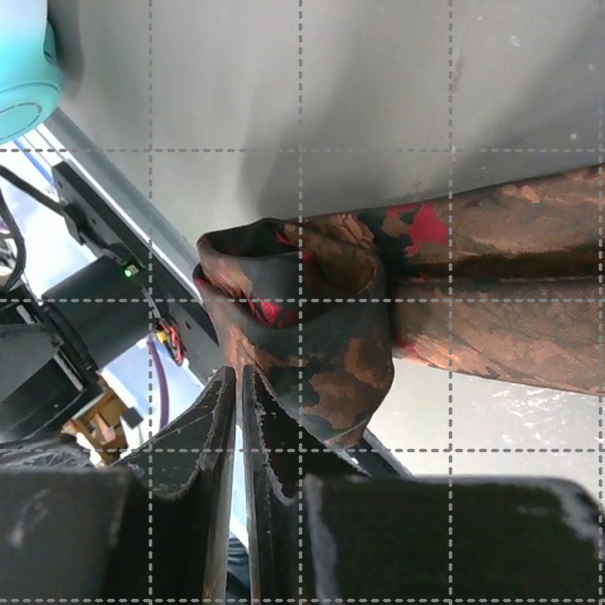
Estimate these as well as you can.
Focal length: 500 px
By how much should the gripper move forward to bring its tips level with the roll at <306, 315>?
0.6 cm.
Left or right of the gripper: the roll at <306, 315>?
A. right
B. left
A
